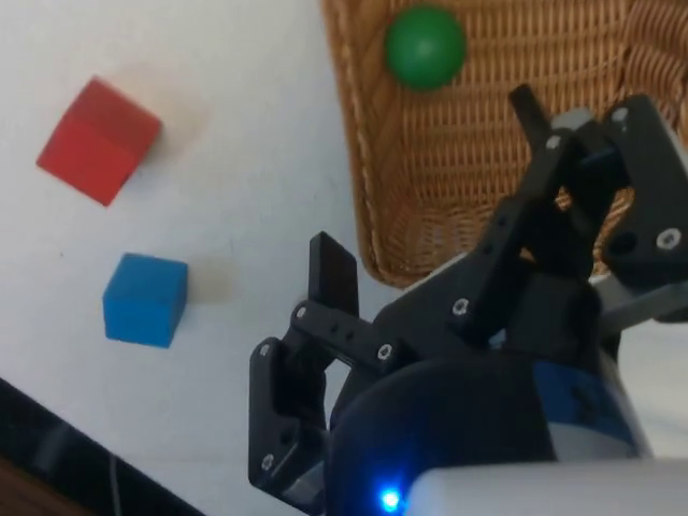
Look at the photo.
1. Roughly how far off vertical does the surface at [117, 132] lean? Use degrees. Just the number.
0
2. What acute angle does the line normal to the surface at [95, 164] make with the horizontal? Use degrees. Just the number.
90
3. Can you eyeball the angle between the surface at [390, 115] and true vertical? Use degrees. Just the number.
21
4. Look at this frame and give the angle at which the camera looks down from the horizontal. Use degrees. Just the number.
49
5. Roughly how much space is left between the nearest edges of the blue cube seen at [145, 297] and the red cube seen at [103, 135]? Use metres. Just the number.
0.085
